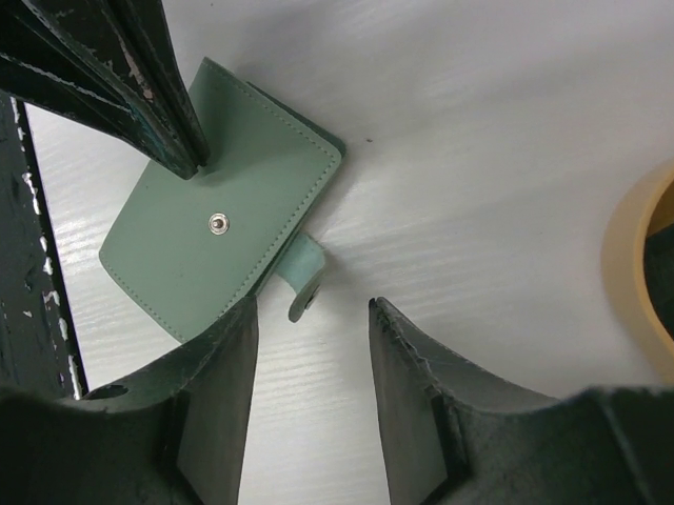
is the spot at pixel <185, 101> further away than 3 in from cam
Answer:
yep
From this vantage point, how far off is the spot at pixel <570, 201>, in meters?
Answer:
Depth: 0.168 m.
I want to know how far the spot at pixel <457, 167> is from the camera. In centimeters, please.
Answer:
17.8 cm or so.
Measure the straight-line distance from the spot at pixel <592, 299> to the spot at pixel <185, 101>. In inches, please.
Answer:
6.3 in
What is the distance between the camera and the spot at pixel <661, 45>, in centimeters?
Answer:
The camera is 16.1 cm from the spot at pixel <661, 45>.
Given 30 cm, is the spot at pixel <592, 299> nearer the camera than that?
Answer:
yep
